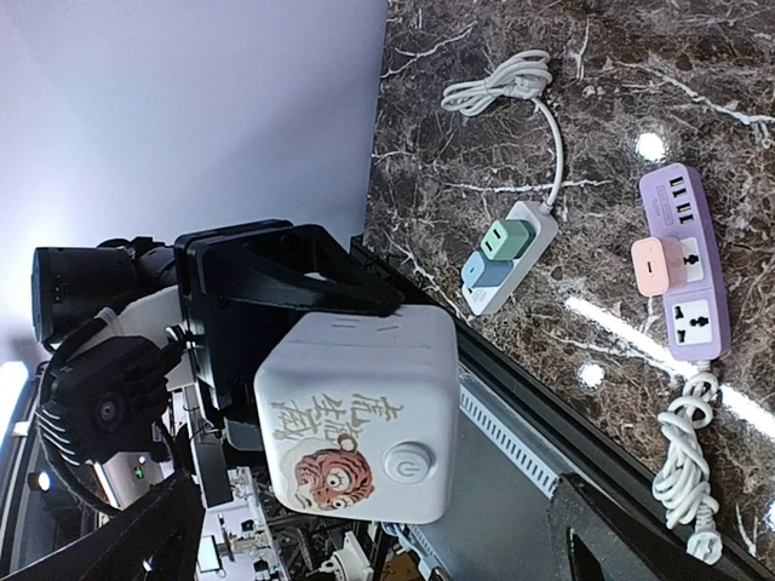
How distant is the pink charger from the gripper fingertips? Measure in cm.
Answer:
26.9
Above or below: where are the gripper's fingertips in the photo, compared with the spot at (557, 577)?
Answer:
above
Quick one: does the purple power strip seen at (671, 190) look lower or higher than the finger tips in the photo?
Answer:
higher
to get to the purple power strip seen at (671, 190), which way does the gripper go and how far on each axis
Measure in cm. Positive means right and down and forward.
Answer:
+23.6, -4.4, +21.7
